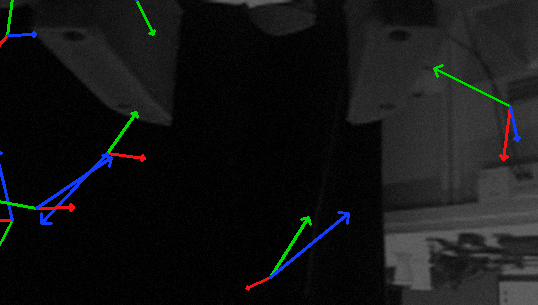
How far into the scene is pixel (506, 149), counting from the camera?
approx. 1.38 metres
